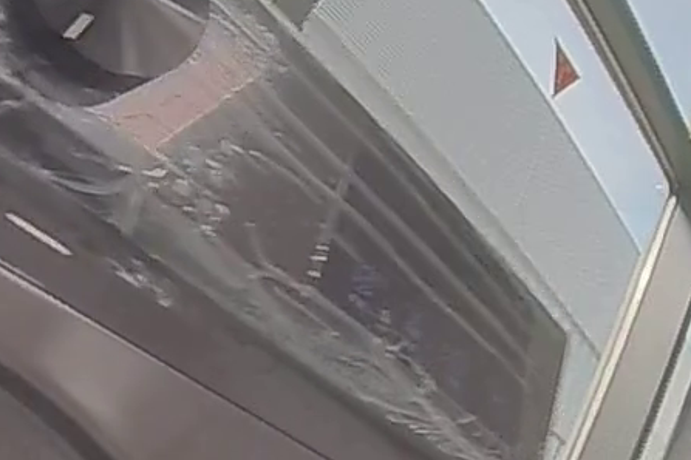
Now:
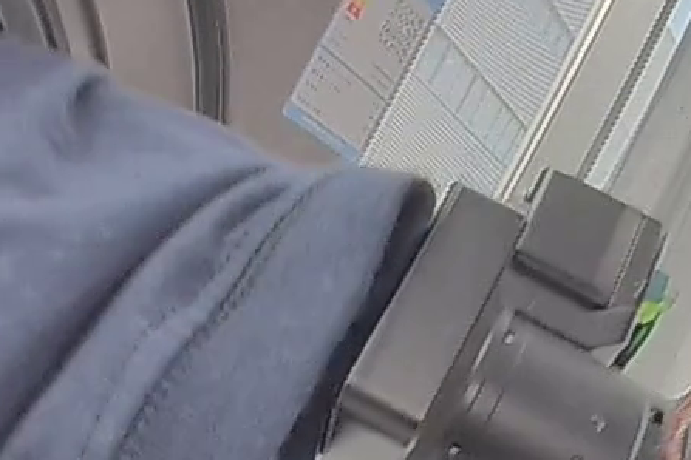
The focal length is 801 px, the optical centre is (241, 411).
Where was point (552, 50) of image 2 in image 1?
[572, 395]
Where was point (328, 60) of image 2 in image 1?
out of view
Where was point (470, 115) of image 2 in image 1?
out of view
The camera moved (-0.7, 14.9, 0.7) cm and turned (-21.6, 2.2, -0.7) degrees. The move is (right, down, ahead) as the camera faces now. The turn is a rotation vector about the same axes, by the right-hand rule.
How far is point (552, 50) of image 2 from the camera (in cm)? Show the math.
Match in image 1: (572, 395)
Lens distortion: too large to triangulate
Depth by eye ≈ 177.1 cm
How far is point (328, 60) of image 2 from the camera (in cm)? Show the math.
Match in image 1: out of view, so can't triangulate
Depth by eye ≈ 35.1 cm
